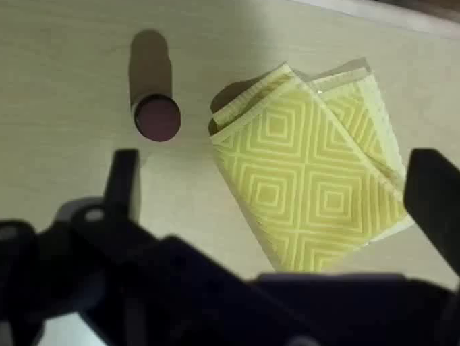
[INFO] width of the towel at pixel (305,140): 19.6 cm
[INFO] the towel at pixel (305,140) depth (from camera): 56.1 cm
